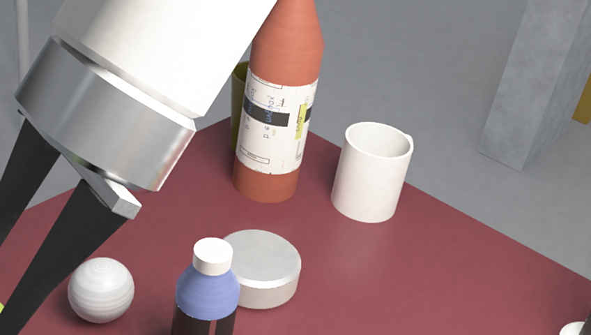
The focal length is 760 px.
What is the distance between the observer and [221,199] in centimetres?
85.5

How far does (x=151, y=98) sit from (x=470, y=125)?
2.390m

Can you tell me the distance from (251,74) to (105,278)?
27.2 centimetres

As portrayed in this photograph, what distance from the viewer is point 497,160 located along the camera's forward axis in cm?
237.2

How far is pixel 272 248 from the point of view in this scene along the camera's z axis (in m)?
0.743

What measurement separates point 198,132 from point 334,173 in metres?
0.181

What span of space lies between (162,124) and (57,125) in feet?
0.111

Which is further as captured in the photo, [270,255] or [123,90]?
[270,255]

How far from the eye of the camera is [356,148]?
2.714 feet

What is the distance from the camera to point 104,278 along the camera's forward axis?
2.112 feet

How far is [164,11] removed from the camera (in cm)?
24.9

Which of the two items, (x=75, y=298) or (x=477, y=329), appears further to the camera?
(x=477, y=329)

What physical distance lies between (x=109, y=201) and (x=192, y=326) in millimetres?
373

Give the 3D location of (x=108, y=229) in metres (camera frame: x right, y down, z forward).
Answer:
(-0.062, 0.021, 0.251)

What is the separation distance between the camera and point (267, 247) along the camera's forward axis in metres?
0.743

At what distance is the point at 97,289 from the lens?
63.9 centimetres

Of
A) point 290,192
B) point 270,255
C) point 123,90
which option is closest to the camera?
point 123,90

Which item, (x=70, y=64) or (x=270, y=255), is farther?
(x=270, y=255)

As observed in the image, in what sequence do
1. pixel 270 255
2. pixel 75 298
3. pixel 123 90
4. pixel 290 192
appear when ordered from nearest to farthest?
pixel 123 90 < pixel 75 298 < pixel 270 255 < pixel 290 192

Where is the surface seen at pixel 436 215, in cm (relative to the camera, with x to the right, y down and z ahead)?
(16.8, 5.7, 90.1)

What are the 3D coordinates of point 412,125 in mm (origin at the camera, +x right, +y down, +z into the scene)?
(385, -138, 2487)

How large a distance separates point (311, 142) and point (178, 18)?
0.745m

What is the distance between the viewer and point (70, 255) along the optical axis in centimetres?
25.4
